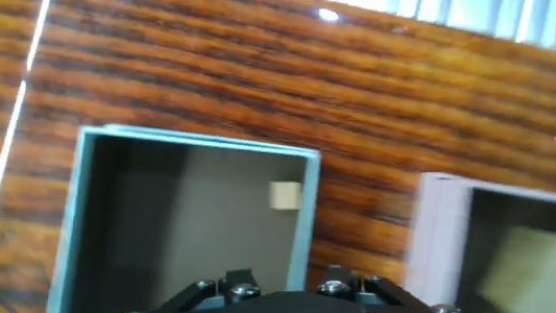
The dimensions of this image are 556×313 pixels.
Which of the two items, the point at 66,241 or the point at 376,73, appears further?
the point at 376,73

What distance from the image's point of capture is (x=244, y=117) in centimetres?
36.9

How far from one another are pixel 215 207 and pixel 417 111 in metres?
0.174

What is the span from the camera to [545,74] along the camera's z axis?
36.1 centimetres

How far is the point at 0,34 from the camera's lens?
0.374m

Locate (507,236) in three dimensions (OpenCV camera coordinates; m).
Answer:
(0.176, 0.061, 0.358)

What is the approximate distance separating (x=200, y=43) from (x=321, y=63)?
0.096 meters

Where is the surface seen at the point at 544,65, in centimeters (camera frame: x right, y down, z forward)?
(20.8, -7.1, 36.1)

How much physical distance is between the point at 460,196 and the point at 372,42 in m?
0.143

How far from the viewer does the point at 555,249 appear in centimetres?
29.6

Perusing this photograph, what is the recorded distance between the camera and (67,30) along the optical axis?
37.2 centimetres

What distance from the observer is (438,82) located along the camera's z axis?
0.364 m

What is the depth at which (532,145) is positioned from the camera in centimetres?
36.2

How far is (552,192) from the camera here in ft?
1.187

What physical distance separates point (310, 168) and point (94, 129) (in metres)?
0.137

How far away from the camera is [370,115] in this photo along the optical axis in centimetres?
36.6

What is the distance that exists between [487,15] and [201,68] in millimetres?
228

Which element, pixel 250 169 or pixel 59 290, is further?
pixel 250 169

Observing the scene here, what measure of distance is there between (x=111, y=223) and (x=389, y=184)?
21.5 centimetres

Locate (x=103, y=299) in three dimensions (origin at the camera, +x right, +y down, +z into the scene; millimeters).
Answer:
(-131, 108, 366)

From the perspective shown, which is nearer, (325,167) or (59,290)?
(59,290)
